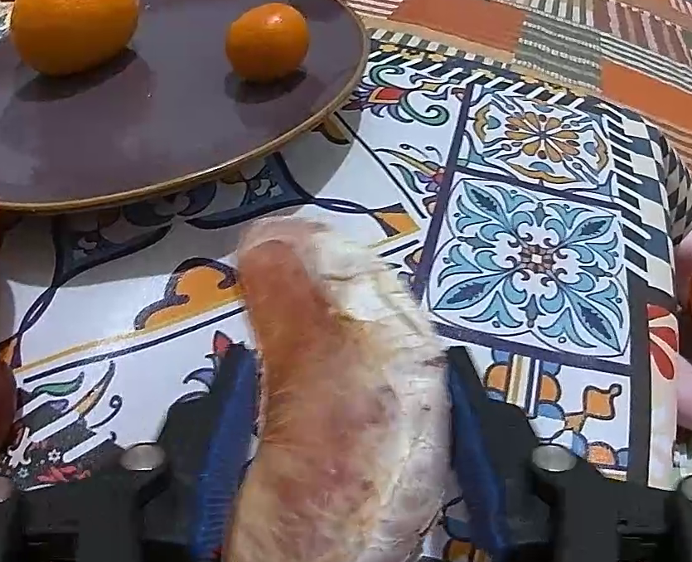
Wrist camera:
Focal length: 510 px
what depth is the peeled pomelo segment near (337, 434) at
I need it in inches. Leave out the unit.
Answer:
3.8
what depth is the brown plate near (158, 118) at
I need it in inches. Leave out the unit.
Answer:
7.2
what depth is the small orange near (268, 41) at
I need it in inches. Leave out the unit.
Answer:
6.9
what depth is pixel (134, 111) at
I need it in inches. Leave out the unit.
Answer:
7.3
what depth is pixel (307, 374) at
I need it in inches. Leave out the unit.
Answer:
4.2
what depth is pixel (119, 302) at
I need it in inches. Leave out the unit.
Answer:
5.6
